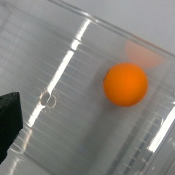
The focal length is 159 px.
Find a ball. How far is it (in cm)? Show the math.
Location: (125, 84)
Endpoints: (105, 94), (145, 74)
Span in the image = √((145 − 105)² + (94 − 74)²) = 45 px
True span ≈ 3.9 cm
Distance = focal length × true span / span in the image = 159 × 3.9 / 45 = 13.8 cm
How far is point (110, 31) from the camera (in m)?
0.180
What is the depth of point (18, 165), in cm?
19.7
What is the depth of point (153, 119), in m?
0.169
